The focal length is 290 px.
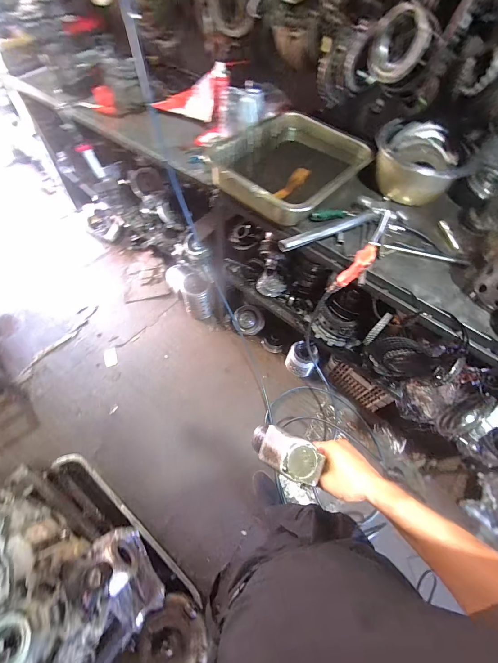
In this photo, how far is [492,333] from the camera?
2.366ft

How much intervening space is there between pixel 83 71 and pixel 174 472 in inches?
81.42

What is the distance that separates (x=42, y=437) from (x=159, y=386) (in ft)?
1.99

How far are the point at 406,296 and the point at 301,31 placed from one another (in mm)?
895

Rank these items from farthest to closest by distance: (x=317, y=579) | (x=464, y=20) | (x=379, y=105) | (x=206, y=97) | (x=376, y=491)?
(x=206, y=97)
(x=379, y=105)
(x=464, y=20)
(x=376, y=491)
(x=317, y=579)

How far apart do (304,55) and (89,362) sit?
5.365 ft

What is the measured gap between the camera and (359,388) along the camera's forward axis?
54.65 inches

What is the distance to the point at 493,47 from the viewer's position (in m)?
0.71

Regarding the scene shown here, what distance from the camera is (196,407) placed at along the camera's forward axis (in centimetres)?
143.6

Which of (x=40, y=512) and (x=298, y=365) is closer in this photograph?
(x=40, y=512)

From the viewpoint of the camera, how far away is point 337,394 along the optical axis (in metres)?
1.49

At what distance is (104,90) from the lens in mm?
1333

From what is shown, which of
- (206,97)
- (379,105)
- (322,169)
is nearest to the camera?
(379,105)

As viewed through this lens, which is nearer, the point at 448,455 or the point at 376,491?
the point at 376,491

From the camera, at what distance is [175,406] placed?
1428mm

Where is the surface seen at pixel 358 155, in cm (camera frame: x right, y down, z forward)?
(37.5, -60.6, 97.7)

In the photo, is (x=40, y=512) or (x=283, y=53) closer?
(x=40, y=512)

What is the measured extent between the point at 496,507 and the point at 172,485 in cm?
134.1

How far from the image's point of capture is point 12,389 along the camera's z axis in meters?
1.50

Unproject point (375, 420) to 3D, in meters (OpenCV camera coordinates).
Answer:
(0.623, 0.438, 1.429)

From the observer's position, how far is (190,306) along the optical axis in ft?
5.38

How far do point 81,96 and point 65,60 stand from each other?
0.504ft

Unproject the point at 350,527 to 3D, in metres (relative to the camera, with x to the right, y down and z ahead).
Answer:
(0.185, 0.357, 0.530)
